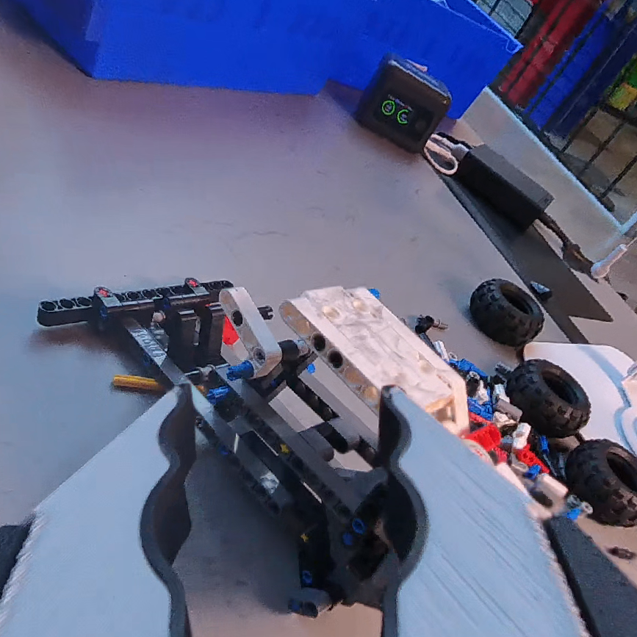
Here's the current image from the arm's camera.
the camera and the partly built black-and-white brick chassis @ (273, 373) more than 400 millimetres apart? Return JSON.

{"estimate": false}

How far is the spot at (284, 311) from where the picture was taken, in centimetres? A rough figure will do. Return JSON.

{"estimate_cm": 20}

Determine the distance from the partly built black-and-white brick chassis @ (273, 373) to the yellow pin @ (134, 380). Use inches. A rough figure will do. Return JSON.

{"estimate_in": 3}

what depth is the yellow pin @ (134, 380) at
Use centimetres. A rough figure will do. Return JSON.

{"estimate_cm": 24}

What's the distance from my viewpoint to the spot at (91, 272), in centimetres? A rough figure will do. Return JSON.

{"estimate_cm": 29}

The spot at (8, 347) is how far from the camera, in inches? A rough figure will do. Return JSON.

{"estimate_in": 9}

